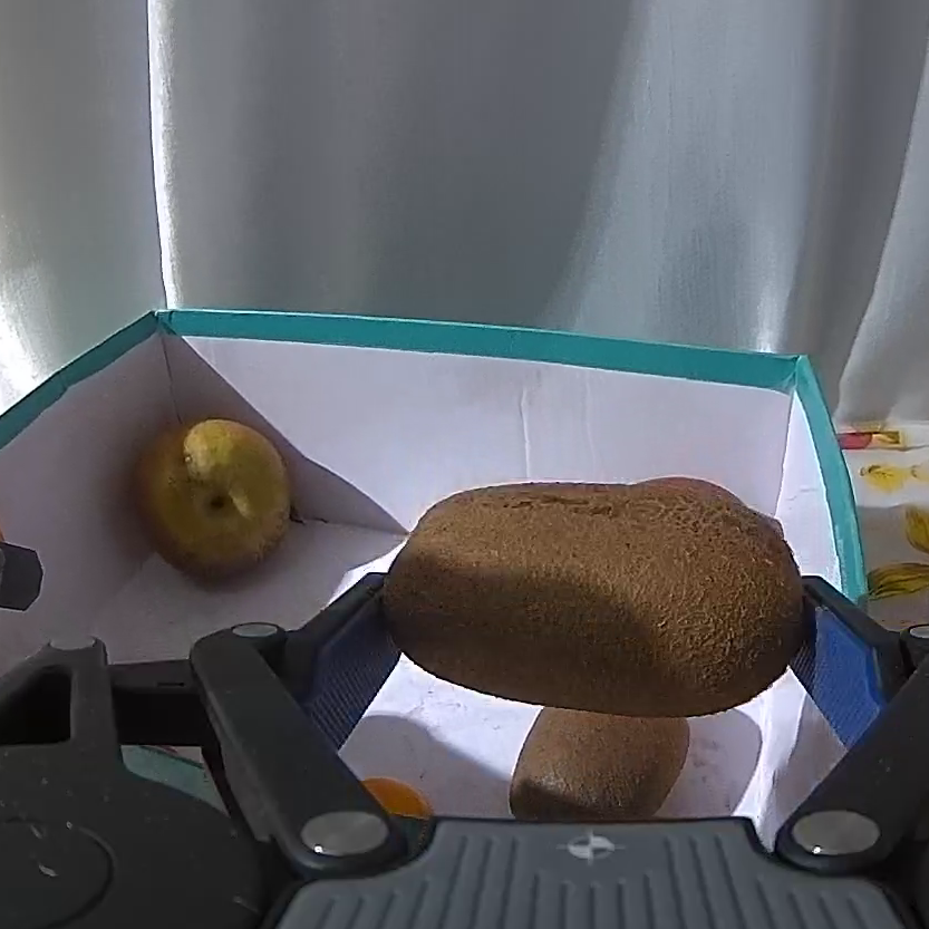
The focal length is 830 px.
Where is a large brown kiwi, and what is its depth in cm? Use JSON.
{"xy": [656, 597], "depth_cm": 11.4}
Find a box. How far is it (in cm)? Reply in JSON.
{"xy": [389, 416], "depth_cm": 33.9}
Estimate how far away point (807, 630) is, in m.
0.12
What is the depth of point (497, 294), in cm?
39.7
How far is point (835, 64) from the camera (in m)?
0.33
